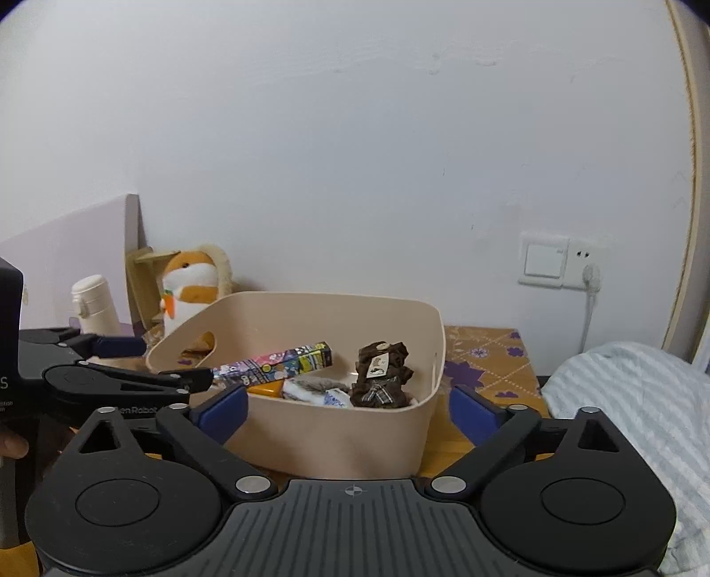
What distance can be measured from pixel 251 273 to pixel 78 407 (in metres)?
0.53

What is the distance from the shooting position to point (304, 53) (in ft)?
1.42

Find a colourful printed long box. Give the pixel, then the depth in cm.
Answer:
(278, 362), 38.7 cm

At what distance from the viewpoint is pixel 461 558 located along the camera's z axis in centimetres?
3.8

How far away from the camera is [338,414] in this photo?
0.23 m

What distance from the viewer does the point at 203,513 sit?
4.6 centimetres

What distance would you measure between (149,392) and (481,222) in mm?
510

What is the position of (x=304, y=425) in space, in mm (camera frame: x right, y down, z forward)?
(-38, 90, 247)

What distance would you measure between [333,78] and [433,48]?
0.17 metres

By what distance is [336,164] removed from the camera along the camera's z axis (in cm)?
51.3

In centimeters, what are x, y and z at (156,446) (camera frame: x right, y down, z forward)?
(-5.4, 3.7, 7.4)

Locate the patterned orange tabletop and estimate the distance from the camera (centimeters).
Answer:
(493, 360), 47.7 centimeters

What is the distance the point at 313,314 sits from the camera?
442 millimetres

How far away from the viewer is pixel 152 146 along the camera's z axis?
1.829 feet

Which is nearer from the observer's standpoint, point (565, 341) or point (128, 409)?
point (128, 409)

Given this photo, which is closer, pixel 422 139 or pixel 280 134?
pixel 422 139

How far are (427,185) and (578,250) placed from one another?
11.38 inches

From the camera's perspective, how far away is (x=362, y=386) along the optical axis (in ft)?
0.99

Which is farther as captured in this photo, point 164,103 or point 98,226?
point 98,226
